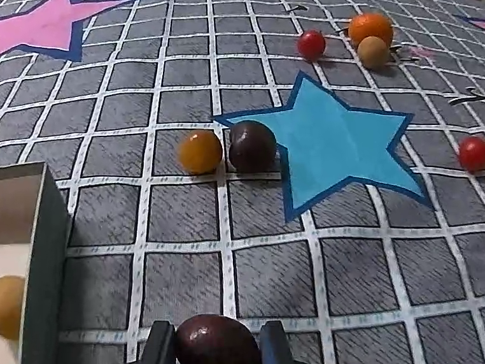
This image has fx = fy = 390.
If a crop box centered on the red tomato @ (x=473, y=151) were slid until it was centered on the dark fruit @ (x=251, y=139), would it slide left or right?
Left.
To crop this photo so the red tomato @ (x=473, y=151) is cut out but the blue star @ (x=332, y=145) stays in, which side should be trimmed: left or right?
Right.
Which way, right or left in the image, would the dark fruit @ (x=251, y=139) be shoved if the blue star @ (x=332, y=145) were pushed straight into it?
Left.
